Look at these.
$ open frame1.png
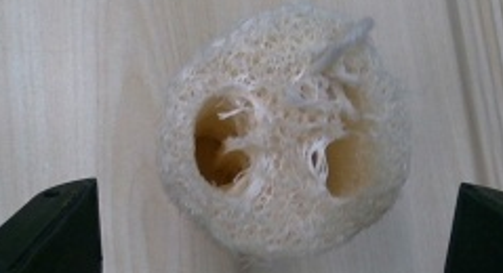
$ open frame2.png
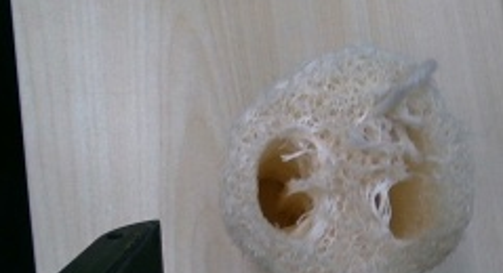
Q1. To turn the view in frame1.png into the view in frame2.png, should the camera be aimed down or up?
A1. Up

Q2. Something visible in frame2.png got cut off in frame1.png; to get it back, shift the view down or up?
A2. Up

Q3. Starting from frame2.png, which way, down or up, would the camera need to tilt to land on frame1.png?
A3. Down

